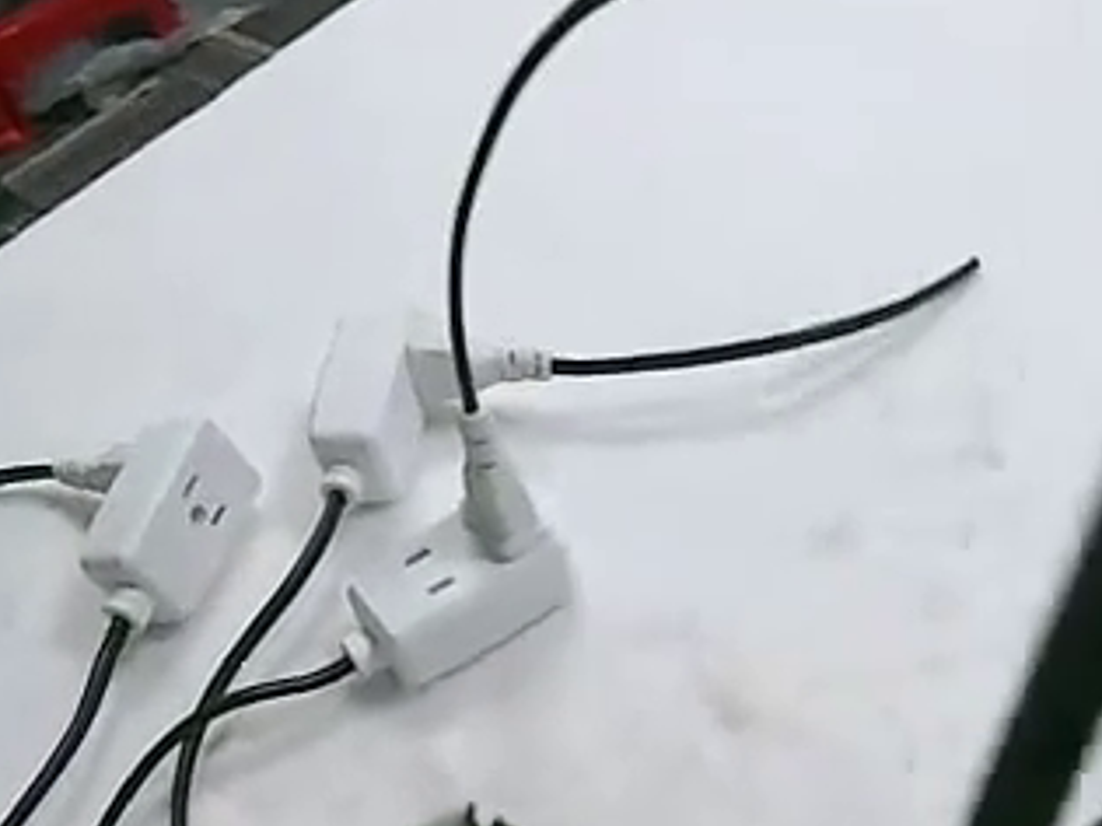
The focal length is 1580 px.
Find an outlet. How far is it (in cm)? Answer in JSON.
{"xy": [176, 512], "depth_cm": 39.6}
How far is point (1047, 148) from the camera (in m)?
0.455
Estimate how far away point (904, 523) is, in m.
0.377
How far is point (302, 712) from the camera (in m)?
0.377
